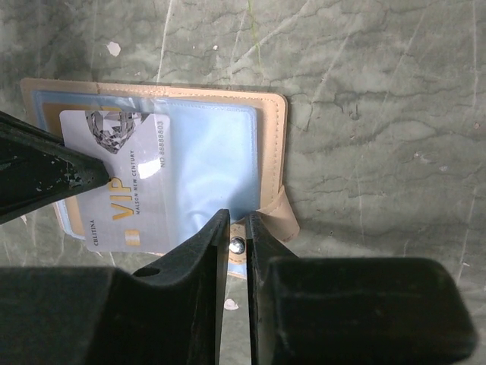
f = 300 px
how far forward must the claw go to be level with the white credit card located at (124,213)
No need to be exact.

1 centimeter

Is the white credit card located at (124,213) on the gripper's line, within 2.9 centimeters? (yes/no)

No

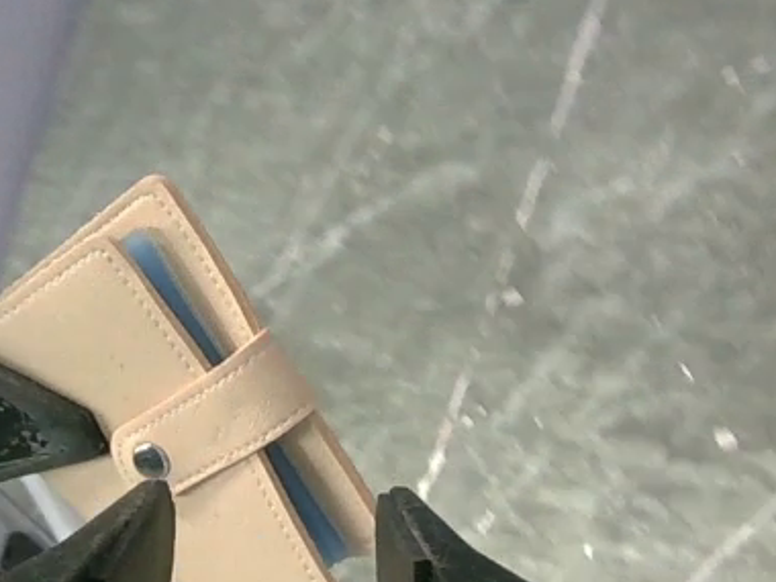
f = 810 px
how far forward must the claw go to be level with the card holder located at (133,321)
No need to be exact.

5 centimeters

Is the card holder located at (133,321) on the gripper's line, within 2 centimeters? (yes/no)

No

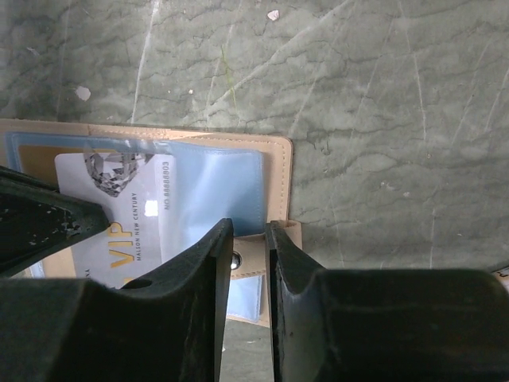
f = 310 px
how far forward must the claw go to be level with the white credit card located at (133,185)
No need to be exact.

2 centimeters

Is the white credit card located at (133,185) on the gripper's line, within 2 centimeters? (yes/no)

No

